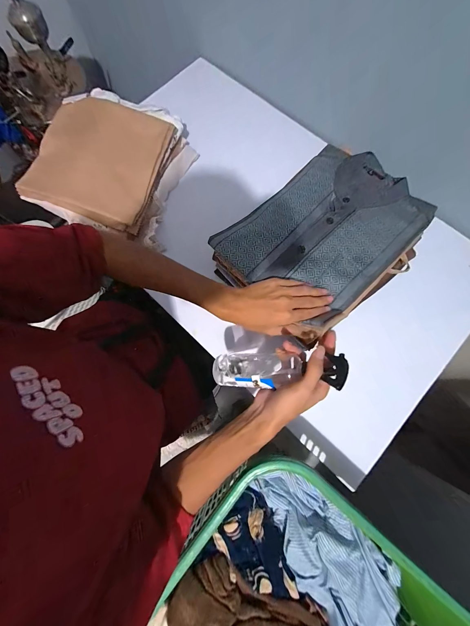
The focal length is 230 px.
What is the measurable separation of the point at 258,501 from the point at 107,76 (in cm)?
151.7

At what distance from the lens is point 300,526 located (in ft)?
1.416

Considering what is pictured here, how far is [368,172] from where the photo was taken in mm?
430

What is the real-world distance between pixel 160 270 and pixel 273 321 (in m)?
0.181

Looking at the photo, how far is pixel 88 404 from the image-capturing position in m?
0.296

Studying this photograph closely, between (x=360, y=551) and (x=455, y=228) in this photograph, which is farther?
(x=455, y=228)

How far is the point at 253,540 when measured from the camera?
0.438m

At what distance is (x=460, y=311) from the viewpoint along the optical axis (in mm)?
505

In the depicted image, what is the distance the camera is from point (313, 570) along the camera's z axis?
0.416 m

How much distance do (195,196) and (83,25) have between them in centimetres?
66.7

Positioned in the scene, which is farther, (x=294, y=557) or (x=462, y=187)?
(x=462, y=187)

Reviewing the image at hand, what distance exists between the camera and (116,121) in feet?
1.657

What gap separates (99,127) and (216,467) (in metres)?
0.704

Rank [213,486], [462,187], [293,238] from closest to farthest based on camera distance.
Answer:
[213,486] → [293,238] → [462,187]

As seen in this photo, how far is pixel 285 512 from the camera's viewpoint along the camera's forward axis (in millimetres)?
461

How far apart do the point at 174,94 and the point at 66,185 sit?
1.469ft

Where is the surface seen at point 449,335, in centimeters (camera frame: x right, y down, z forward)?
(46.3, 4.9, 49.8)

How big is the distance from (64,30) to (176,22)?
0.377 metres

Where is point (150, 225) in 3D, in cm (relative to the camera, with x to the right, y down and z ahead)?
(-19.0, -19.7, 52.1)

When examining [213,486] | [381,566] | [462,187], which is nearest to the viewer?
[213,486]

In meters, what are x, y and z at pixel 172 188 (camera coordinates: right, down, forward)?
(-0.156, -0.311, 0.578)

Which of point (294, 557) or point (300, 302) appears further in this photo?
point (294, 557)

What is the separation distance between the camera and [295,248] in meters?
0.378
